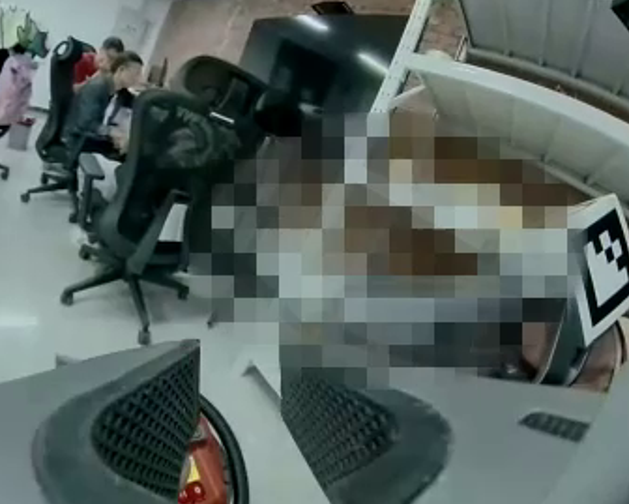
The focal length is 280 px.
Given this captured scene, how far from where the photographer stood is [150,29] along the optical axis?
3.103 metres

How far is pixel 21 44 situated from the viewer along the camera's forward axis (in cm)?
76.0

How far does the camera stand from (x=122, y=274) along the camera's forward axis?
3.799 feet

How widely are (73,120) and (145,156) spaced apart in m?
1.002

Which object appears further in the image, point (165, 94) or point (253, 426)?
point (253, 426)

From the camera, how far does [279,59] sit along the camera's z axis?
1.397 metres

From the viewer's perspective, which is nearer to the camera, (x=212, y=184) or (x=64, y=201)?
(x=212, y=184)

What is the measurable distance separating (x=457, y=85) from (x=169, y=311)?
5.206 ft

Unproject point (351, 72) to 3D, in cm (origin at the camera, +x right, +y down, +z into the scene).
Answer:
(20.4, -81.0, 116.5)

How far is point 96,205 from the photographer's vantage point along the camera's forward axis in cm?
93.5

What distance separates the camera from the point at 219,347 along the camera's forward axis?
4.373ft

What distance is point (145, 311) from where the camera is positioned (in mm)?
1099

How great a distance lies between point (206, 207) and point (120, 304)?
2.199 ft

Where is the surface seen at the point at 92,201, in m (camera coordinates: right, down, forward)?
(-0.909, -0.186, 0.925)

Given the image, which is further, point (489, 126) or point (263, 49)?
point (263, 49)

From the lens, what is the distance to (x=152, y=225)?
35.91 inches

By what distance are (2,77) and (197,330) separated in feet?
6.086
